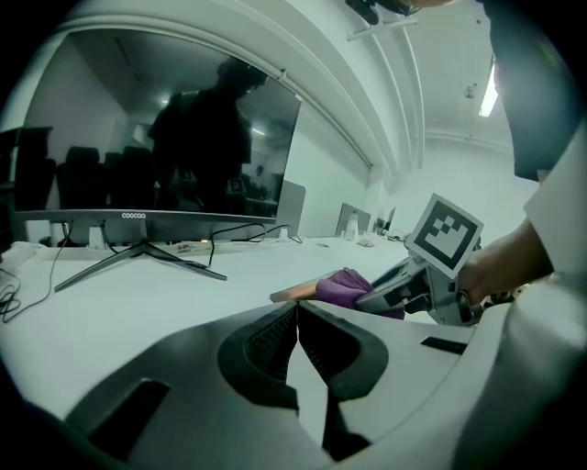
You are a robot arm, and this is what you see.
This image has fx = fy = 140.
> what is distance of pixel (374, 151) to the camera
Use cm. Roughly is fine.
Around 145 centimetres.
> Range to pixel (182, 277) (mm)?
Roughly 212 millimetres.
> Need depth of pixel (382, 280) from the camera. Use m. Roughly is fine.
The depth is 0.20 metres.
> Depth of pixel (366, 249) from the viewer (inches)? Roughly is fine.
Approximately 30 inches.
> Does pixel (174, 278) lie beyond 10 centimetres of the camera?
yes
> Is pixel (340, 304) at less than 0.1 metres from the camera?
no
